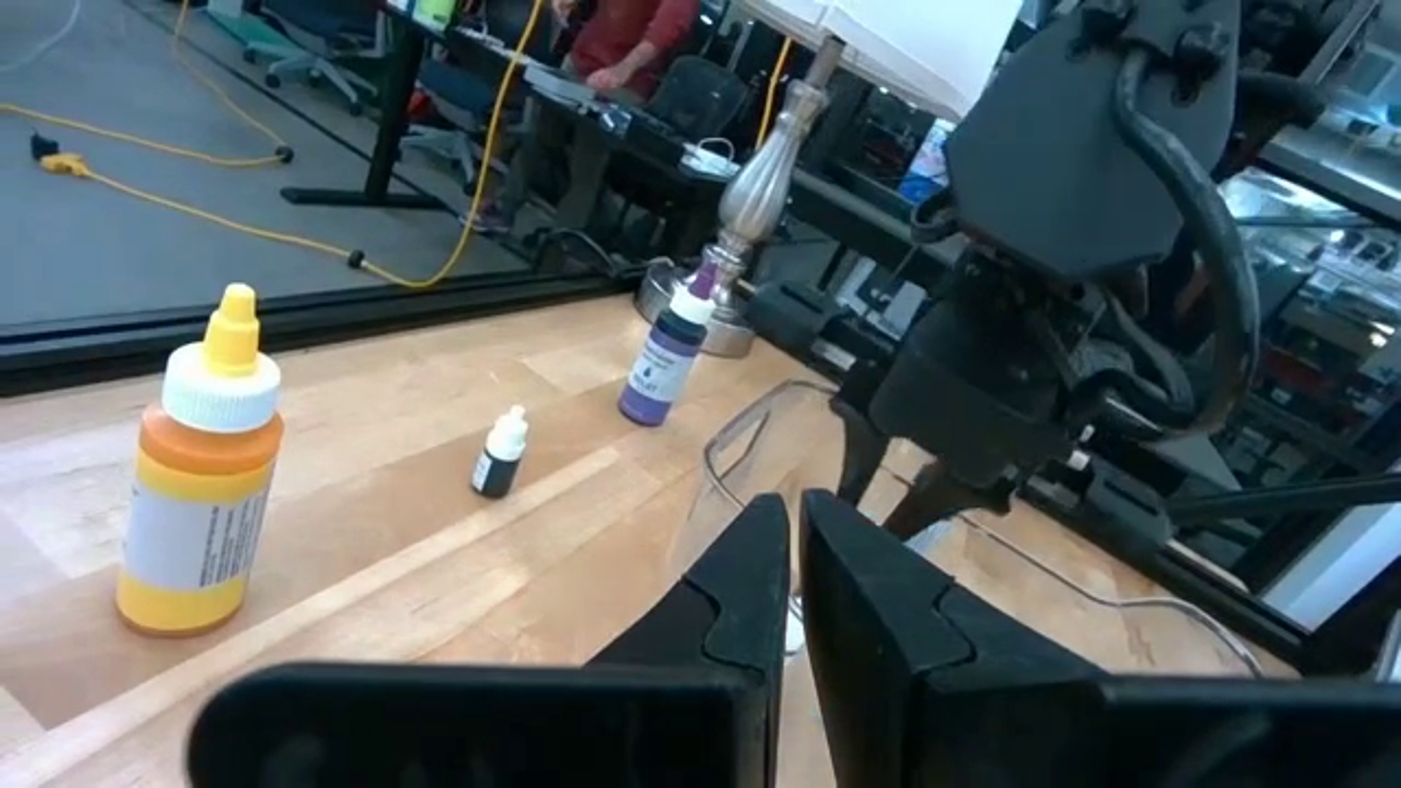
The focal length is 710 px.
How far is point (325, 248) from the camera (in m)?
2.56
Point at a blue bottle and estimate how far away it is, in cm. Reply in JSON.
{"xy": [664, 364], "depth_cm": 47.8}
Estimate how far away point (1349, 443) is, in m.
3.14
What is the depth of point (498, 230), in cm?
335.0
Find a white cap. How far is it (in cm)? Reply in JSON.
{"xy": [508, 434], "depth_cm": 35.0}
